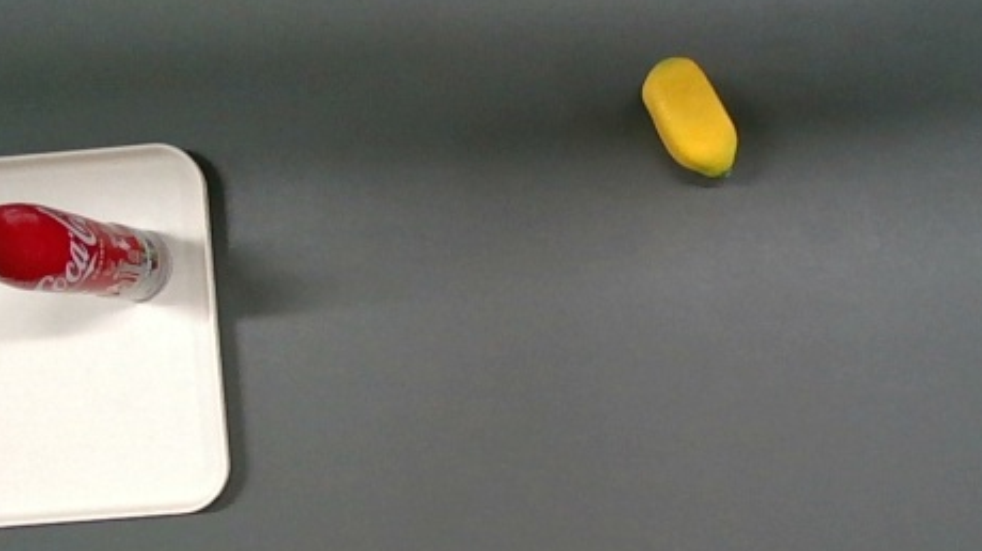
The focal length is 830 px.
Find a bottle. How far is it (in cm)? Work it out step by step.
Location: (37, 248)
Endpoints: (37, 288), (50, 208)
Size in pixels = √((50 − 37)² + (288 − 208)²) = 81 px
Real size ≈ 4.8 cm
Depth = focal length × real size / size in pixels = 830 × 4.8 / 81 = 49.2 cm
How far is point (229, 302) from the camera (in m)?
0.60
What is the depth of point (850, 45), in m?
0.59
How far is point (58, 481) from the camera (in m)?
0.59
